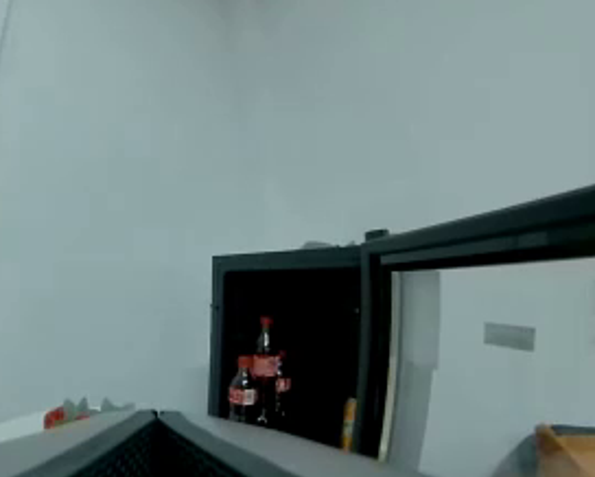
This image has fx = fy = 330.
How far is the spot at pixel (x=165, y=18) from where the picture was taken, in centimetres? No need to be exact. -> Around 97 centimetres.
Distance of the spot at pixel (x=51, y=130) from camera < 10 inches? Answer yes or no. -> No.
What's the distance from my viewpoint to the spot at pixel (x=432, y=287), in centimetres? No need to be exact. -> Around 40 centimetres.
